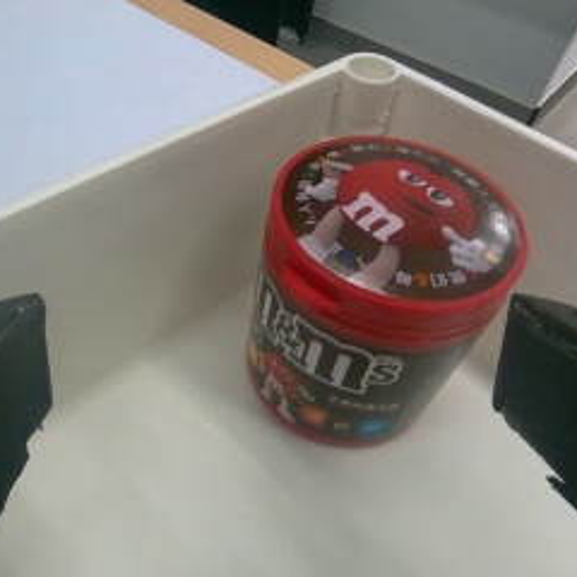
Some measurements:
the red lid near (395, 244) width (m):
0.06
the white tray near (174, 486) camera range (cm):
16
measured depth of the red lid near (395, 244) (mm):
121
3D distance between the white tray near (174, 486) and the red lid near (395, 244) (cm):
10
